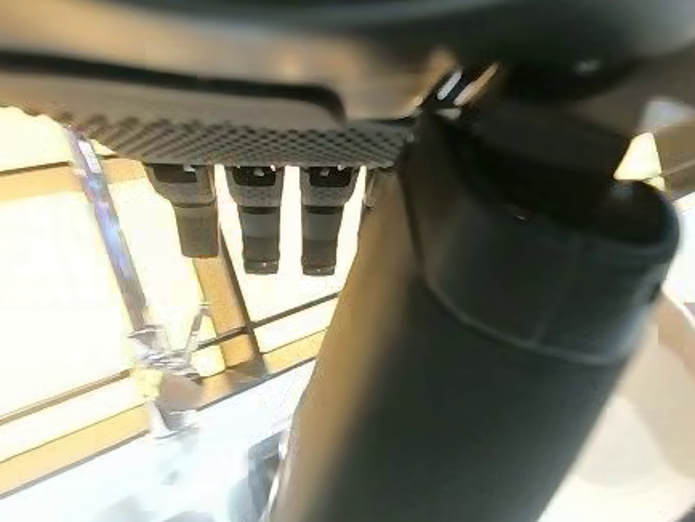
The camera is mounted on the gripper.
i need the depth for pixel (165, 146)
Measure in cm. Roughly 8.2cm.
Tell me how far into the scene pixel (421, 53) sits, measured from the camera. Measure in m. Depth: 0.053m.
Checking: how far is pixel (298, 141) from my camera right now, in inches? Roughly 3.1in from the viewpoint.
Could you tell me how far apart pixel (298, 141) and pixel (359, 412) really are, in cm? ~4.2cm
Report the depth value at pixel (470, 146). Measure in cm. Around 5.6cm.
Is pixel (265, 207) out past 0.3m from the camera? no
